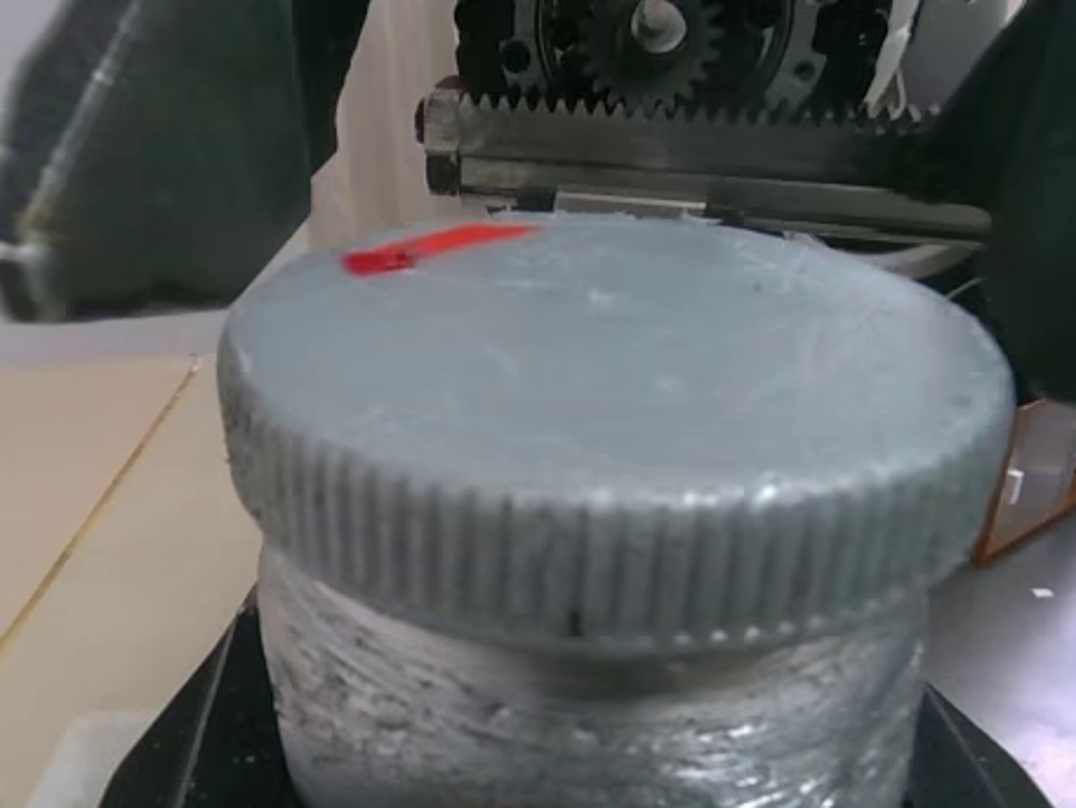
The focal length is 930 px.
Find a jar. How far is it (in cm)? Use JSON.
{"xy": [497, 521], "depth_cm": 5.0}
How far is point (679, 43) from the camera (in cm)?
10.5
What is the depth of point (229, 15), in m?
0.070
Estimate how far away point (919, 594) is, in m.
0.055
